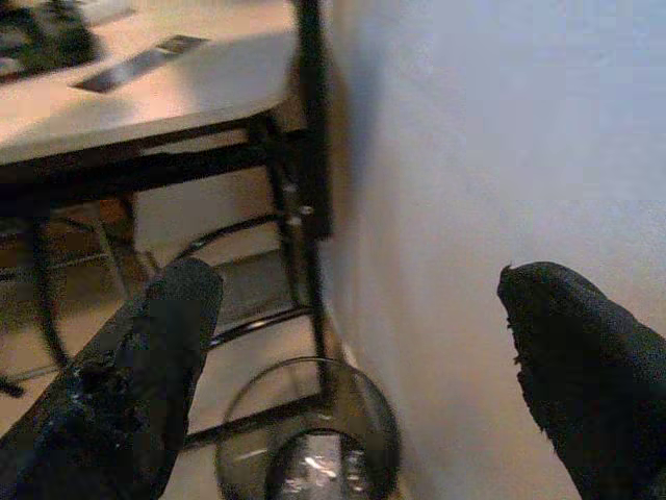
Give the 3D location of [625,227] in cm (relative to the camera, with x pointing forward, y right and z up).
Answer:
(16.7, 11.6, 0.7)

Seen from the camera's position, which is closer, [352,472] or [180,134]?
[180,134]

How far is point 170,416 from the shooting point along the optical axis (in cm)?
6.6

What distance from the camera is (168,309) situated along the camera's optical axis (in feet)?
0.25

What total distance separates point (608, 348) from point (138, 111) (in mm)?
340

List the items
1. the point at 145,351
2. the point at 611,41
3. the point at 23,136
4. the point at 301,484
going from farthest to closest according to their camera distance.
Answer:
the point at 301,484 → the point at 23,136 → the point at 611,41 → the point at 145,351

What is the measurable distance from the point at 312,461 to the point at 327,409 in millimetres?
93

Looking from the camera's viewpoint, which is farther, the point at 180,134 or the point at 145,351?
the point at 180,134

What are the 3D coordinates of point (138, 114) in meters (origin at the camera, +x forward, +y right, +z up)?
(0.319, -0.147, 0.100)

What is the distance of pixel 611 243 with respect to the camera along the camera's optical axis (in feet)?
0.58

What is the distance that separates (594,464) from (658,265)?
0.12m

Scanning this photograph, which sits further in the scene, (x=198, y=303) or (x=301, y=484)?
(x=301, y=484)

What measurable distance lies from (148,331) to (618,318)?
79 millimetres

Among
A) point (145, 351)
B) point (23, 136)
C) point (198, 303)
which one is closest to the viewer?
point (145, 351)

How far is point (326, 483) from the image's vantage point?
73.3 centimetres

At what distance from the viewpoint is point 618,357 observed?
6.6 cm

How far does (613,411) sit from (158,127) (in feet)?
1.08

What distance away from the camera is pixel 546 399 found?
8.4 cm

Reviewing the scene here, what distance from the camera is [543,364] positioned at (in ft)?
0.28

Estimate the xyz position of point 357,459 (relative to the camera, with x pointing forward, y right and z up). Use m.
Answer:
(0.751, 0.043, -0.383)

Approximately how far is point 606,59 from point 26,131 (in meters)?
0.36

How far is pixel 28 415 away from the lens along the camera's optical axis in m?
0.06

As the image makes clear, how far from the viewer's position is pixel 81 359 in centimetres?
6.3
